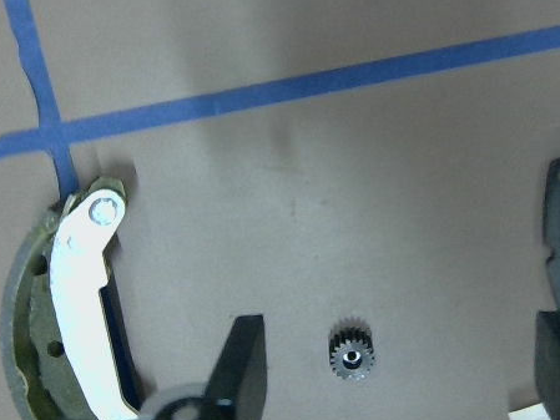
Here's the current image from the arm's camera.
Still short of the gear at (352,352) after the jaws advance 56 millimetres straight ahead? Yep.
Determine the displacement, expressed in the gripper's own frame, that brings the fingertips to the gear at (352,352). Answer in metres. 0.014 metres left, 0.061 metres down and 0.107 metres forward.
